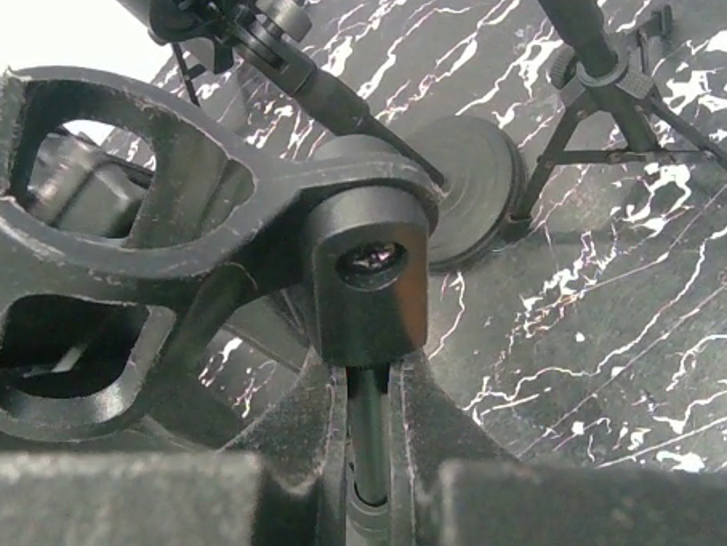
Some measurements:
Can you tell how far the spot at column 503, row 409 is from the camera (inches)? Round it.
It's about 14 in away.
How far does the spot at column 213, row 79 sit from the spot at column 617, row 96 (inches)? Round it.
Roughly 19 in in a straight line.
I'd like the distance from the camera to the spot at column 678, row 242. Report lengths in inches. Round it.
That's 13 in.
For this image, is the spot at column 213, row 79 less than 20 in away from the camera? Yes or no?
no
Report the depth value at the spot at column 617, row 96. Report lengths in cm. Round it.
It's 28 cm away.
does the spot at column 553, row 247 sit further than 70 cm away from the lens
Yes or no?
no
